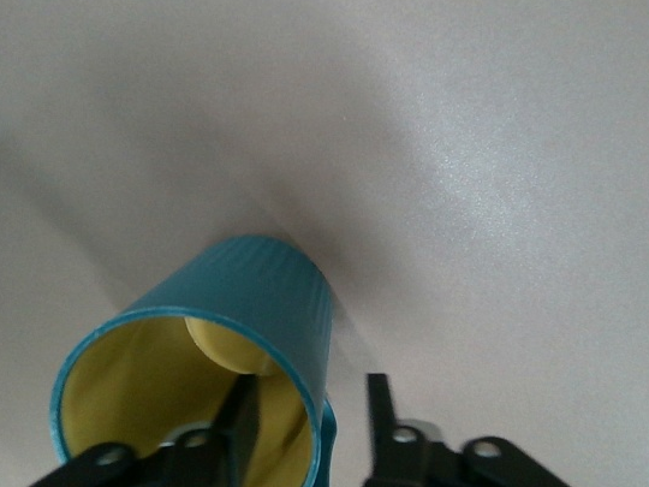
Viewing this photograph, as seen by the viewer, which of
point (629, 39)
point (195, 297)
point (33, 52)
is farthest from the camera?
point (33, 52)

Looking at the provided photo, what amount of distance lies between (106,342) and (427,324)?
0.441 ft

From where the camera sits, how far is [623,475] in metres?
0.228

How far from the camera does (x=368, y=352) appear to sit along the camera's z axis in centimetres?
22.3

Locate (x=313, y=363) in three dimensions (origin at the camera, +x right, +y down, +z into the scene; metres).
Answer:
(-0.004, 0.039, 0.152)

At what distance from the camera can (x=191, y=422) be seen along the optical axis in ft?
0.640

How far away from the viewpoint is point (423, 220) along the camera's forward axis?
204 millimetres

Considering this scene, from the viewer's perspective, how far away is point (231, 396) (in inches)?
5.72

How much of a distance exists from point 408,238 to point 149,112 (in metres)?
0.126

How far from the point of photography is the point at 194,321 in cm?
22.1

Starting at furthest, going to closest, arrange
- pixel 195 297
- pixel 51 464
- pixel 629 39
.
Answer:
pixel 51 464
pixel 629 39
pixel 195 297

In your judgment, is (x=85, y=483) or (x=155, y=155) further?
(x=155, y=155)

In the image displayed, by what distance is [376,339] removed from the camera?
22.1 cm

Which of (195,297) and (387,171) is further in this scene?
(387,171)

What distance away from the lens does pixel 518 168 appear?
19.5 cm

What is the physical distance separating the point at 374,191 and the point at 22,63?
0.535 ft

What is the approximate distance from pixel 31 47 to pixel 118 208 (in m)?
0.077

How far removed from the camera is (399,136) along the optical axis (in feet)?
0.643

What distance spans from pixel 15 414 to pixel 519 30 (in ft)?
1.005

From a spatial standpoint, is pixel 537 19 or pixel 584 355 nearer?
pixel 537 19

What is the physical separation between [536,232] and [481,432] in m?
0.103

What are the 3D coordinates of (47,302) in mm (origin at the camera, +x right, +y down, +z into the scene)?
(-136, 29, 232)

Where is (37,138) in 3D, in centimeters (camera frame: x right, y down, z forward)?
(-12.9, -4.7, 21.1)
